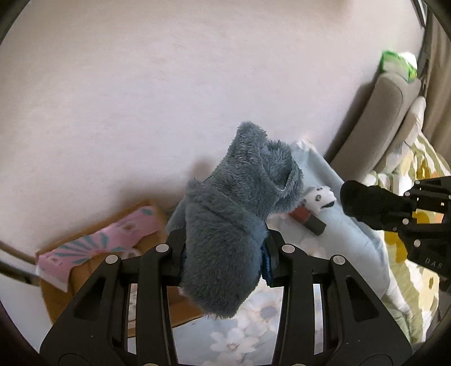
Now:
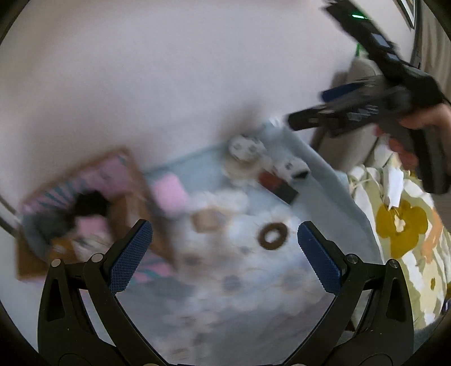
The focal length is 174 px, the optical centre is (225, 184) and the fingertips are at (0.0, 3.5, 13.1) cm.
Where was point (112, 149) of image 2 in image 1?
[134, 202]
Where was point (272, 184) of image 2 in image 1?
[303, 218]
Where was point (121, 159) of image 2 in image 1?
[145, 210]
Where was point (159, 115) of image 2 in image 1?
[185, 159]
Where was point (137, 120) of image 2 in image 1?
[161, 169]
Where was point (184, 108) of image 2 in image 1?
[214, 147]
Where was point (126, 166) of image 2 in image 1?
[150, 214]
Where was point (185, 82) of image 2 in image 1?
[217, 120]
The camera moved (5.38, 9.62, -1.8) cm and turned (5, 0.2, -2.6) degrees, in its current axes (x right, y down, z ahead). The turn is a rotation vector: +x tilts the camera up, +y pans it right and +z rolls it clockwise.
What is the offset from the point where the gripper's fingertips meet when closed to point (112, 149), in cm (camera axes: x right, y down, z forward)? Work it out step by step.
Match in image 1: (134, 202)
Lens distortion: too large to triangulate
Depth ≈ 23.8 cm
Right of the camera ≈ -18.5 cm
Down from the camera ≈ -5.7 cm
From the fingertips = (right, down, depth) - fingertips = (-18.5, -5.7, 23.8) - (0.0, 3.5, 13.1) = (-18.5, -9.2, 10.7) cm
Between the fingers? no
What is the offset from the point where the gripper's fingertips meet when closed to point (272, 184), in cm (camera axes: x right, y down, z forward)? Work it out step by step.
Match in image 1: (303, 218)
Lens distortion: small
Corrected for the turn = (303, 218) rotated by (-5, -0.2, 2.6) degrees = (302, 238)
Shift in y = 238 - 184 = 54 px
Pixels from centre = 238 - 184 = 54 px
Depth = (focal length × move down - pixels from centre × move ahead) / shift = (174 × 9.62 - 54 × (-1.8)) / 54 = (1673.88 - (-97.2)) / 54 = 1771.08 / 54 = 32.8 cm
Right of the camera ≈ 9.2 cm
Down from the camera ≈ 0.1 cm
From the fingertips = (right, down, depth) - fingertips = (9.2, 0.1, 32.8) - (0.0, 3.5, 13.1) = (9.2, -3.4, 19.7) cm
Between the fingers? no
